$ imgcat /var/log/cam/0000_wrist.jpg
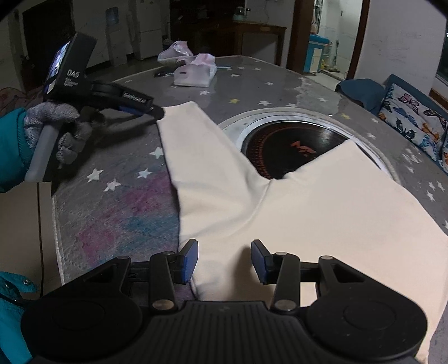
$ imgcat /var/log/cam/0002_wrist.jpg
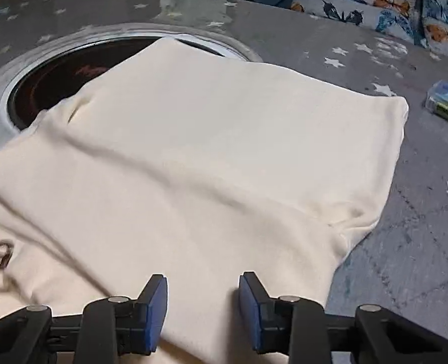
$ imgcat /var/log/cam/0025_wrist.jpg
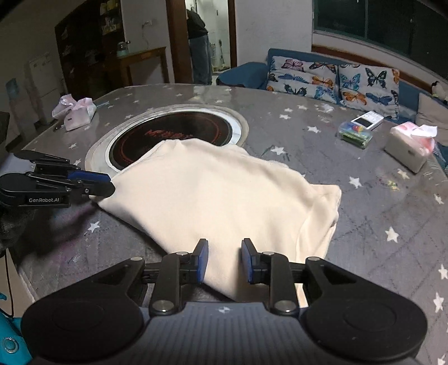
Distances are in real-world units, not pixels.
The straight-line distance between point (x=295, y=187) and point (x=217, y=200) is 8.6 cm.
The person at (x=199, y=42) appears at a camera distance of 240.0 cm.
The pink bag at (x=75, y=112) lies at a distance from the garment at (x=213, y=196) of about 53.4 cm.
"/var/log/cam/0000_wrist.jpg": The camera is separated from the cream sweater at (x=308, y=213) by 20.6 cm.
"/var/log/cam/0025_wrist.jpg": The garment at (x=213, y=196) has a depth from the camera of 21.0 cm.
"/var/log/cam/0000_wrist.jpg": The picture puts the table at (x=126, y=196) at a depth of 21.9 cm.
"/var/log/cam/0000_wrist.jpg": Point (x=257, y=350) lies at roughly 3.8 cm from the camera.
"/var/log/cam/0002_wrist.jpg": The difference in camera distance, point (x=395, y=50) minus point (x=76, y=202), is 27.2 cm.
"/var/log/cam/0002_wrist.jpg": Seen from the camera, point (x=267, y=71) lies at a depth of 35.8 cm.
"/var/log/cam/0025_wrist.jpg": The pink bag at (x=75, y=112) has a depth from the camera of 45.1 cm.
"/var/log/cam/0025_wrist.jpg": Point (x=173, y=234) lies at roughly 17.7 cm from the camera.
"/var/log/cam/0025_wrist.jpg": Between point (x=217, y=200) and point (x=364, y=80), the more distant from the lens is point (x=364, y=80).
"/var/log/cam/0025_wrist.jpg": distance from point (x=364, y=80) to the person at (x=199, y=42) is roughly 227.1 cm
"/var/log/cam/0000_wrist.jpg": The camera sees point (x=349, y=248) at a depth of 17.8 cm.
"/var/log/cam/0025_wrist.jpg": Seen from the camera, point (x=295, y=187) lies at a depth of 21.6 cm.
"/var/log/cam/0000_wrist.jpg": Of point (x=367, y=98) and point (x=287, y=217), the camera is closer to point (x=287, y=217).
